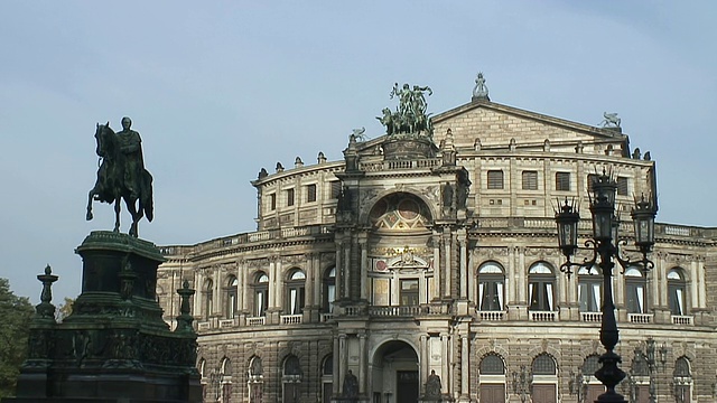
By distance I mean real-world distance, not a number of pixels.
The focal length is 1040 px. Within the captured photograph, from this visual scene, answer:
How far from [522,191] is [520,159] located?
2.31 meters

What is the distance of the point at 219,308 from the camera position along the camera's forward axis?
76.6m

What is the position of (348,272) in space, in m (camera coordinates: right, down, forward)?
(-0.61, 4.54, 66.62)

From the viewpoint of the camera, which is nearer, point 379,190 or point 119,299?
point 119,299

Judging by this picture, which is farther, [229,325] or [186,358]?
[229,325]

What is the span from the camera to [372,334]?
65375 mm

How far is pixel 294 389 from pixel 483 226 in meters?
17.3

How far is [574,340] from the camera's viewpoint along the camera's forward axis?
66125 millimetres

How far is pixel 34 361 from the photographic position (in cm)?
2442

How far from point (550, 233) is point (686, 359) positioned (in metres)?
12.2

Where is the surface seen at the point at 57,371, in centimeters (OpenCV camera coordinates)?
(-708, 399, 2456)

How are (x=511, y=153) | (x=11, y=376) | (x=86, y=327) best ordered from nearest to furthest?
(x=86, y=327)
(x=11, y=376)
(x=511, y=153)

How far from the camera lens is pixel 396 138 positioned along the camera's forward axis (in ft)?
225

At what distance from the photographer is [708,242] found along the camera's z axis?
228 ft

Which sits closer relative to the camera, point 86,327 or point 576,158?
point 86,327

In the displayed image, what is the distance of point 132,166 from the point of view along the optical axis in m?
27.2

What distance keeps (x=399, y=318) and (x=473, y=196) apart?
43.3 ft

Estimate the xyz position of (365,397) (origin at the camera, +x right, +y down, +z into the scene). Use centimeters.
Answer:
(45, 1217, 6462)

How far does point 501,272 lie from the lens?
67.5 meters

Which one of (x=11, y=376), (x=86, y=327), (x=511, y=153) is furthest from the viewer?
(x=511, y=153)

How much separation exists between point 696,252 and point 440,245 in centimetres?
1772

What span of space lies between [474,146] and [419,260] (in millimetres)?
12930

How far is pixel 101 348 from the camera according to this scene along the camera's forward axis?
2445 centimetres
